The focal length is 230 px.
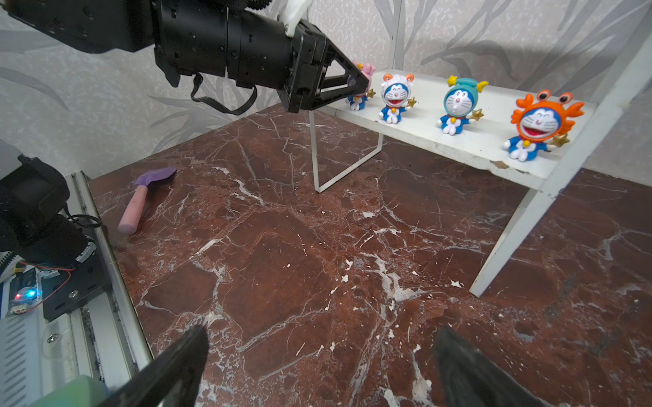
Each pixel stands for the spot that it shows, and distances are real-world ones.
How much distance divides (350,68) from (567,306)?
14.25 inches

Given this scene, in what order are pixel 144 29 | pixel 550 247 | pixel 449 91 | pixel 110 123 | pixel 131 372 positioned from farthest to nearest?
pixel 110 123 → pixel 550 247 → pixel 131 372 → pixel 449 91 → pixel 144 29

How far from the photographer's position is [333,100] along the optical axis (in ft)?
0.870

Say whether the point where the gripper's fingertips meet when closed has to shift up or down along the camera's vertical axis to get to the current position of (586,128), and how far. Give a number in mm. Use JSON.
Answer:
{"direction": "up", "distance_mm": 98}

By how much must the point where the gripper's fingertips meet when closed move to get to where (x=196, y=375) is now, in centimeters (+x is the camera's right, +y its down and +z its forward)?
(-4.4, 0.9, -0.9)

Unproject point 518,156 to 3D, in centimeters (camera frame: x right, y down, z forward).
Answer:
(17.4, -3.9, 19.9)

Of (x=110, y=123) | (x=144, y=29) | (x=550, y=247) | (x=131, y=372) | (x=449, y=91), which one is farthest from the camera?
(x=110, y=123)

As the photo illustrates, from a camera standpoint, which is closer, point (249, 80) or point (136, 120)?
point (249, 80)

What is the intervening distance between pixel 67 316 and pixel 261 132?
515 millimetres

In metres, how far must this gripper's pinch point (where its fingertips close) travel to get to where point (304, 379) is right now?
0.185

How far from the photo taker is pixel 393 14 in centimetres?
59.1

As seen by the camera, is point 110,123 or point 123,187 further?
point 110,123

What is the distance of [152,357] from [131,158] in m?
0.567

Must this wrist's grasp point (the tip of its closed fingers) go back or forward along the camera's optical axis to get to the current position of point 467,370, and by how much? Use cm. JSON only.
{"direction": "back", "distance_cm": 2.2}

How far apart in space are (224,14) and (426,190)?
0.389 m

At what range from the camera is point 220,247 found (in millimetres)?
367

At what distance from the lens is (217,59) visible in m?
0.204

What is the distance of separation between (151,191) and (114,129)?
0.244 meters

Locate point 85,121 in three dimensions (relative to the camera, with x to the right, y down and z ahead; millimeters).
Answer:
(-549, -184, 541)

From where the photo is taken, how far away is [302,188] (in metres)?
0.461

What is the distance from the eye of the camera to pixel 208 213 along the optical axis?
427 millimetres

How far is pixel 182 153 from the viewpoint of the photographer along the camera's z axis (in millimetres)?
600

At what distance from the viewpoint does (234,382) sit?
0.783 ft

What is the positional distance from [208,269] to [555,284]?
18.26 inches

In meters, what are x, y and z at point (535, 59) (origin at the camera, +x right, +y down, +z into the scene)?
(0.432, -0.270, 0.454)

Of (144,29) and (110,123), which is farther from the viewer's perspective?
(110,123)

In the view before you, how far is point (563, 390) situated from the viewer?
0.710 ft
